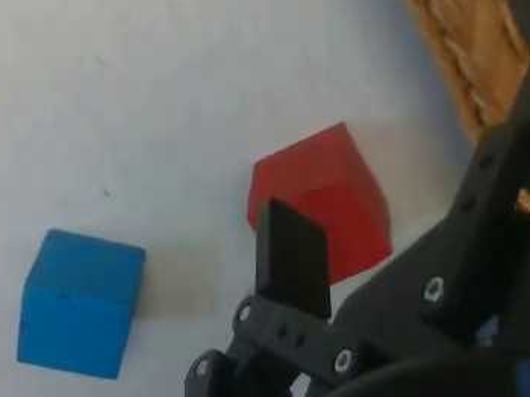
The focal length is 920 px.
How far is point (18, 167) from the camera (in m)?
0.447
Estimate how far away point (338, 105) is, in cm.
42.0
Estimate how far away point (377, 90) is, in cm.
41.4
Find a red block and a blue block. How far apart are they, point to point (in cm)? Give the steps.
Red block: at (320, 175), depth ≈ 39.4 cm
Blue block: at (81, 293), depth ≈ 43.0 cm
Offset across the image ≈ 12.2 cm
Depth offset = 43.0 − 39.4 = 3.6 cm
Total distance = √(offset across the image² + depth offset²) = √(12.2² + 3.6²) = 12.7 cm
